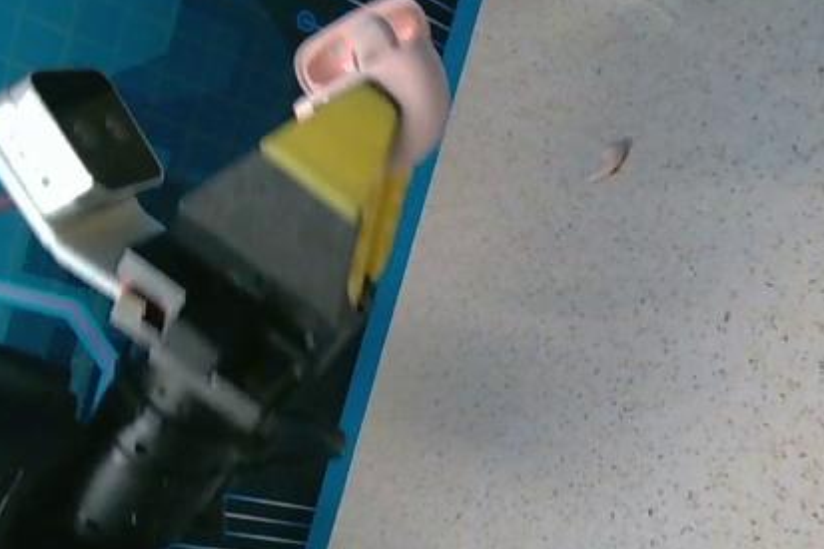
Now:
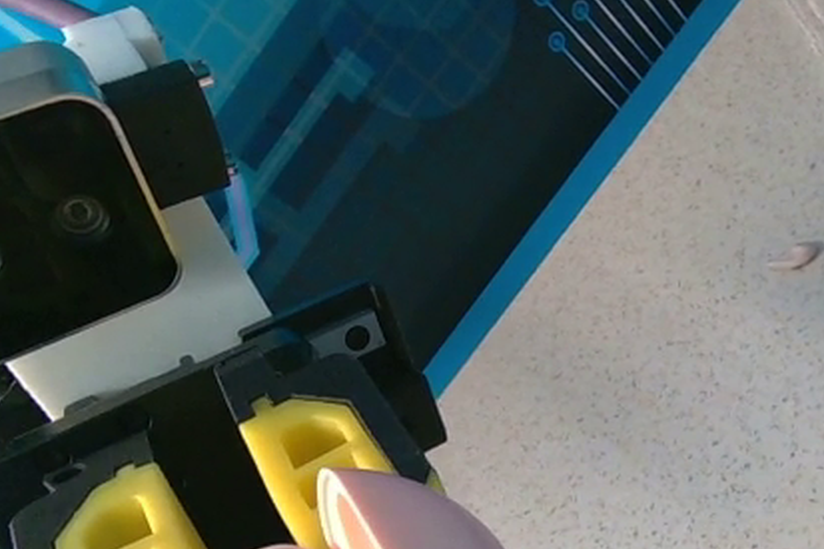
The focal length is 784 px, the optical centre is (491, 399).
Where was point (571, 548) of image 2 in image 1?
[505, 533]
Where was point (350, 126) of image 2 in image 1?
[167, 213]
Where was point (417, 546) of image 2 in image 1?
moved
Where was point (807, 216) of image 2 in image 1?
[608, 119]
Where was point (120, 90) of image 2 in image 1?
moved
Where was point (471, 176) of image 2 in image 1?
hidden
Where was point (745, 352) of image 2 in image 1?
[595, 272]
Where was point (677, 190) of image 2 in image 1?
[495, 149]
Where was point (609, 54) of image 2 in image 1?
hidden
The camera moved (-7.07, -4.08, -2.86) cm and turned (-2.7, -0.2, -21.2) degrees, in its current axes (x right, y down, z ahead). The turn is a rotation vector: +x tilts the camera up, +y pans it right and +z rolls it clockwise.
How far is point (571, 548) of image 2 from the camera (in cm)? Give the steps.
Same point in image 1: (505, 533)
Lens distortion: small
With the camera's turn undone = (505, 533) rotated by (2.7, 0.2, 21.2) degrees = (465, 493)
Parallax in x = 465 - 571 = -106 px
Pixels from centre = 465 - 491 = -26 px
Depth = (focal length · move right - pixels from centre · move ahead) / parallax = (784 · (-7.07) - (-26) · (-2.86)) / (-106) = (-5542.88 - 74.36) / (-106) = -5617.24 / (-106) = 53.0 cm
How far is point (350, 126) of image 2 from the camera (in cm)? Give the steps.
Same point in image 1: (167, 213)
Lens distortion: small
With the camera's turn undone = (167, 213) rotated by (2.7, 0.2, 21.2) degrees = (262, 68)
Parallax in x = 262 - 350 = -88 px
Pixels from centre = 262 - 491 = -229 px
Depth = (focal length · move right - pixels from centre · move ahead) / parallax = (784 · (-7.07) - (-229) · (-2.86)) / (-88) = (-5542.88 - 654.94) / (-88) = -6197.82 / (-88) = 70.4 cm
